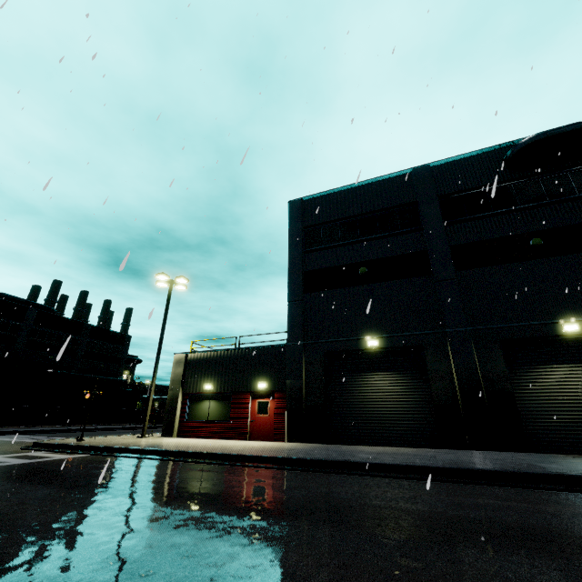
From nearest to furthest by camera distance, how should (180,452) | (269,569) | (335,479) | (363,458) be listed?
(269,569), (335,479), (363,458), (180,452)

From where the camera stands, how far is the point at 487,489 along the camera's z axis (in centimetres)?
647

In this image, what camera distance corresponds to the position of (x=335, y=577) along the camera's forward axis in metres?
2.89

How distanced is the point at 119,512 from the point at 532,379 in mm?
14823

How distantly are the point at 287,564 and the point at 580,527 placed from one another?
4.44 meters

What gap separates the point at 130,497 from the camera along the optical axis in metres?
5.62

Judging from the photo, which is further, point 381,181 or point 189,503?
point 381,181

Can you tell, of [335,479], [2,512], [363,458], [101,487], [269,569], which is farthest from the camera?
[363,458]

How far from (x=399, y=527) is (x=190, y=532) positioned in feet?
9.71

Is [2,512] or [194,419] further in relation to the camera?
[194,419]

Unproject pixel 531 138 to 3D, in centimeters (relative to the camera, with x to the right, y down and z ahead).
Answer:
(1182, -749, 1430)

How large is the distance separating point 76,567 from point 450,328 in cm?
1425

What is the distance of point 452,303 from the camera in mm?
13859

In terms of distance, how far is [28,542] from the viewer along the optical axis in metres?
3.64

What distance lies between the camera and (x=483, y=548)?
11.7 ft

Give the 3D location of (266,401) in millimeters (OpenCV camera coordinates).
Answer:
(-1315, 6028, 15875)

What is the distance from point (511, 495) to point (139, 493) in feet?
25.2

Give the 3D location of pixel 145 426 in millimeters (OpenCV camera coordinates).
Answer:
(-8442, 7860, 16938)

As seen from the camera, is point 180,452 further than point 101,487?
Yes

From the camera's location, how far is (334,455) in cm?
987

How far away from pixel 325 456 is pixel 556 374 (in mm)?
10211

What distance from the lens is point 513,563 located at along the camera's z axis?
3207mm

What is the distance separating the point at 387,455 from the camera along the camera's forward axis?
997 centimetres
